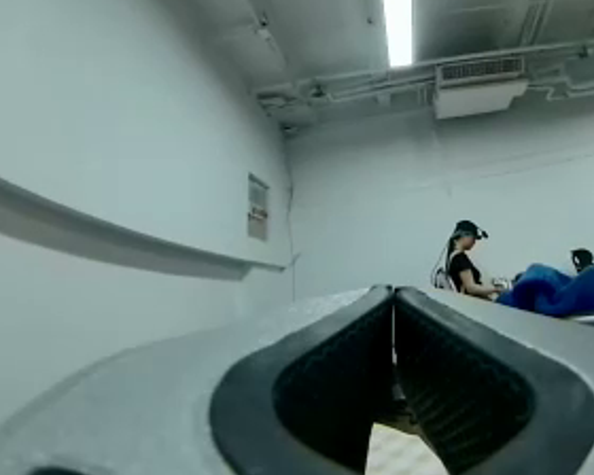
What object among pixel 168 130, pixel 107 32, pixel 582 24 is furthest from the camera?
pixel 582 24

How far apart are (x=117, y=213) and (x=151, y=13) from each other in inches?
45.00

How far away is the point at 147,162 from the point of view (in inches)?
66.33

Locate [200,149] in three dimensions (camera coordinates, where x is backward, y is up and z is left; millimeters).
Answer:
(-2137, 557, 663)

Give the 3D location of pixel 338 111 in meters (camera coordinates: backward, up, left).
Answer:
(-3.530, 1.462, -0.445)

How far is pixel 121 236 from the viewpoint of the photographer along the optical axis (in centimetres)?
171.8

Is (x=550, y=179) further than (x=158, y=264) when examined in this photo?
Yes

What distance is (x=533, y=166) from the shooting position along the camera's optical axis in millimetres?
2720

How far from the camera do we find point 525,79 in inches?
88.12

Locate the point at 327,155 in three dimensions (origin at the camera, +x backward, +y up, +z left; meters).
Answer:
(-3.503, 0.898, -0.323)

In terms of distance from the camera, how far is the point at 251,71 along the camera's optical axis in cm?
266.6

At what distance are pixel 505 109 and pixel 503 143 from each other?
0.454 m

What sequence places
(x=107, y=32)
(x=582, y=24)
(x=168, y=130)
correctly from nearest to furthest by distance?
(x=107, y=32), (x=168, y=130), (x=582, y=24)

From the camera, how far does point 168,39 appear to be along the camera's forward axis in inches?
68.73

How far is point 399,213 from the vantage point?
3167 mm

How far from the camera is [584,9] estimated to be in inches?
73.41

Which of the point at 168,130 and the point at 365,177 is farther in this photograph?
the point at 365,177

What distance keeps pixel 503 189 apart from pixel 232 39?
2.987 meters

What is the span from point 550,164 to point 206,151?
10.969 ft

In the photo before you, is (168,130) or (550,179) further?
(550,179)

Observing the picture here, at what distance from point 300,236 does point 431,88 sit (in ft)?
7.115

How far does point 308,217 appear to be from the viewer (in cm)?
348.4

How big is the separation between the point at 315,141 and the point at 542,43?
292.1 cm
